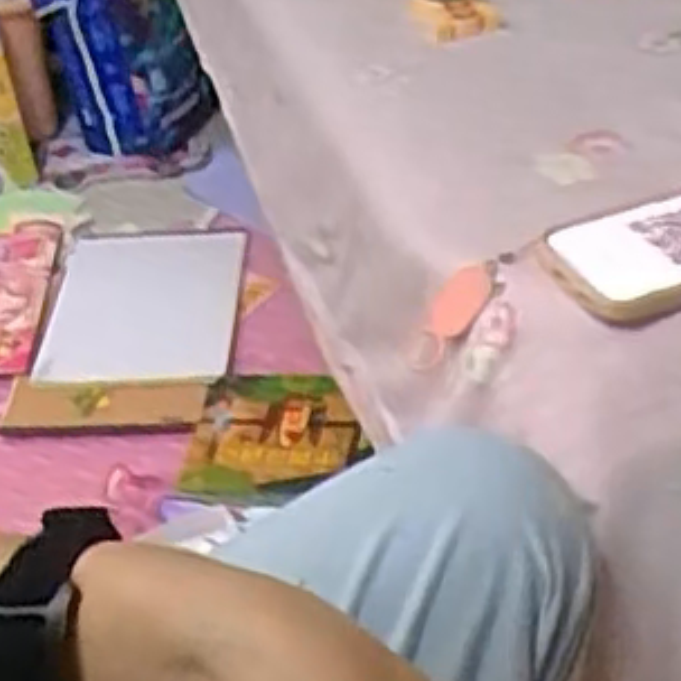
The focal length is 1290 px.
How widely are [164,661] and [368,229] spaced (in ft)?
1.492

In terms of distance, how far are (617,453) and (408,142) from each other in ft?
0.768

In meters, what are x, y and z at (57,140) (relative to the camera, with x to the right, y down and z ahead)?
(-0.398, -0.281, 1.800)

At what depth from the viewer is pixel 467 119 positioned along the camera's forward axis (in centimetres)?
76.8

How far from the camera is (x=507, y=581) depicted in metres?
0.514

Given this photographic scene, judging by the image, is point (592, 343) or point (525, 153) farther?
point (525, 153)

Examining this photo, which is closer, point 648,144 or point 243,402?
point 648,144

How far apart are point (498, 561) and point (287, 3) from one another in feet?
1.924

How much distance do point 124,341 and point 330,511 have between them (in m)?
1.155

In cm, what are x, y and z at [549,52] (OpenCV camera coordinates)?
(13.5, -18.6, 83.6)

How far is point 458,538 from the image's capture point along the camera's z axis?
516mm

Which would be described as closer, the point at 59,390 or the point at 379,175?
the point at 379,175

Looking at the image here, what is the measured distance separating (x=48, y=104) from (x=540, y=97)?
1.158 m

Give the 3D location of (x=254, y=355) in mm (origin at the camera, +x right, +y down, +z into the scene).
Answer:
(-96, 16, 1426)

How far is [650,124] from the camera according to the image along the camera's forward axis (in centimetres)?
75.4

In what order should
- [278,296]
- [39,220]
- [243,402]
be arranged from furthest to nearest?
[39,220] > [278,296] > [243,402]

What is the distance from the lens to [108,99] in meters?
1.664

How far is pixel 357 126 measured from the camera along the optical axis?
80.0cm

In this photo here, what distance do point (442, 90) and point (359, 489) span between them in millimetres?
374

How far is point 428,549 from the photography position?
1.697ft

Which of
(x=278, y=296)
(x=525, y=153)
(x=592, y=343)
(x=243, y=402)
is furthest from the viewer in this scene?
(x=278, y=296)

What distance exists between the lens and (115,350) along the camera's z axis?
1662mm

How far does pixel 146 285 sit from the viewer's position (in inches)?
63.44
